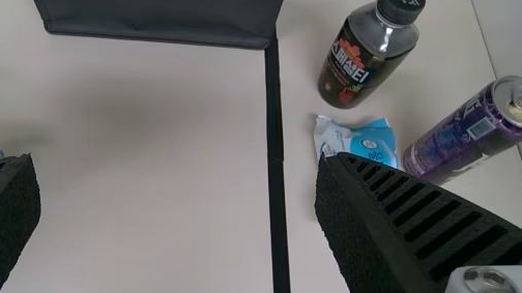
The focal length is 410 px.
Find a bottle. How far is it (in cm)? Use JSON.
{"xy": [370, 46], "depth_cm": 40.8}
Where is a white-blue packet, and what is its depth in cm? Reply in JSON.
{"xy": [361, 141], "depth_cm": 42.9}
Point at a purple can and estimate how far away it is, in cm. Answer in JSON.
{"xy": [470, 135], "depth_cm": 37.9}
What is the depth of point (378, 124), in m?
0.480
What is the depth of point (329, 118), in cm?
47.9
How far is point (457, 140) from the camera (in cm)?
39.7
